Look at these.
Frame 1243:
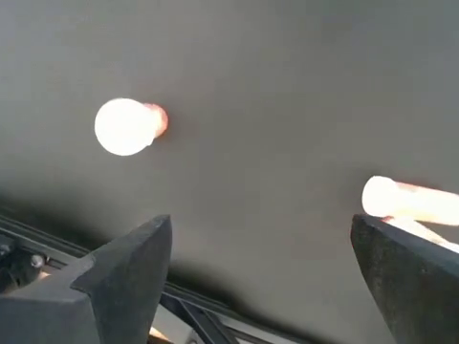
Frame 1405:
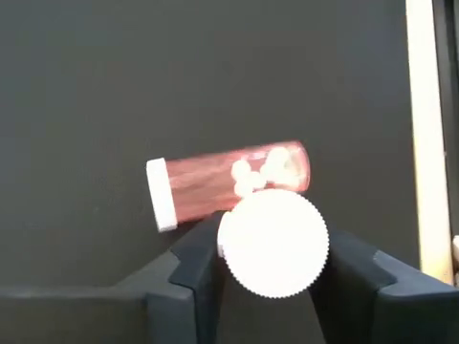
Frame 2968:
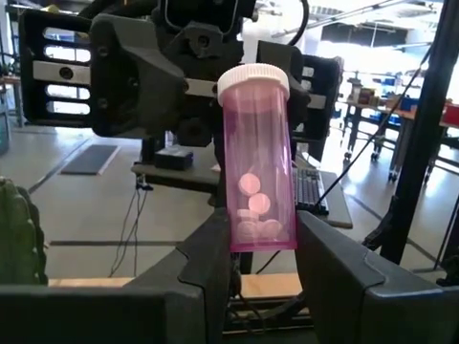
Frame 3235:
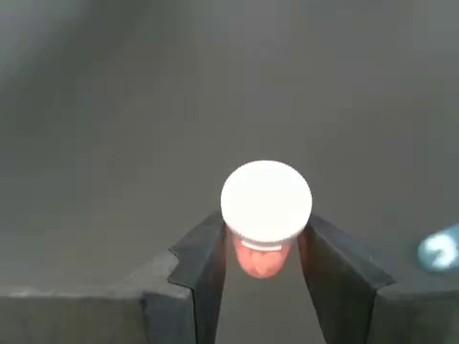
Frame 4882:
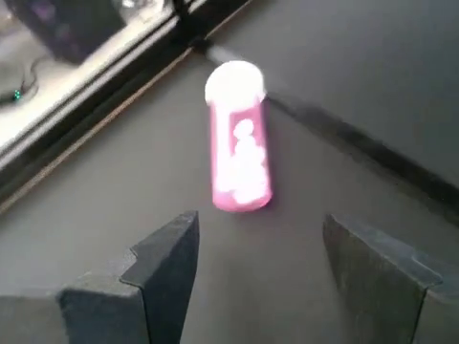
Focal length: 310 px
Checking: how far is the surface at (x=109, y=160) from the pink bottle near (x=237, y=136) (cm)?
8.5
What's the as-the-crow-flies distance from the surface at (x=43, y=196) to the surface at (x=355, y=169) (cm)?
16.6
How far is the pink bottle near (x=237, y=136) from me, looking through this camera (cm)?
12.9
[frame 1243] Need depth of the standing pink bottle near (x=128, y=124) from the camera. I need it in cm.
14.5
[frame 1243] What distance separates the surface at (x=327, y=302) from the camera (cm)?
24.4
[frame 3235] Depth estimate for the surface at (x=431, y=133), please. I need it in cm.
26.1
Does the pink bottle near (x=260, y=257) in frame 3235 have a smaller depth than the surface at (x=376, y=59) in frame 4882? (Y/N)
Y
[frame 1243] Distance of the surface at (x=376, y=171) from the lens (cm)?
22.0
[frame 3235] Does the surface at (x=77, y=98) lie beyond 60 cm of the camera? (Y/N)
N
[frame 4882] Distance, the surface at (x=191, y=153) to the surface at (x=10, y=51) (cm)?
289.2
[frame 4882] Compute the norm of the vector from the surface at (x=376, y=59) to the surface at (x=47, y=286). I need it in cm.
19.1
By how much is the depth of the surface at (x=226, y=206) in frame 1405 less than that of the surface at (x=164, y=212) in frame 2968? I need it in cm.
293.4
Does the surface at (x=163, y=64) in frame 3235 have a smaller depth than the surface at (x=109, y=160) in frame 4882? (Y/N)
N
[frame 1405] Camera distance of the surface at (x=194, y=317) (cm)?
6.3
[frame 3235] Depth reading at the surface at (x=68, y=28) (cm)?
32.6
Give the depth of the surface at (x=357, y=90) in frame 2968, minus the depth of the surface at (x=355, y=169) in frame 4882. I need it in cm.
498.4
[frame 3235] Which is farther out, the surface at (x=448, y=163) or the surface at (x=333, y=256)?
surface at (x=448, y=163)
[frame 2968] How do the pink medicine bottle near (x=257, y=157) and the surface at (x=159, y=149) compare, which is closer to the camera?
pink medicine bottle near (x=257, y=157)
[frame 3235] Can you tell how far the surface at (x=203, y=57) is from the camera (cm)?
30.3
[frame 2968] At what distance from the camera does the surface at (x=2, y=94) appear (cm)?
446.6
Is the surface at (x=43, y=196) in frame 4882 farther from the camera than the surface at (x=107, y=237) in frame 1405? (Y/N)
Y
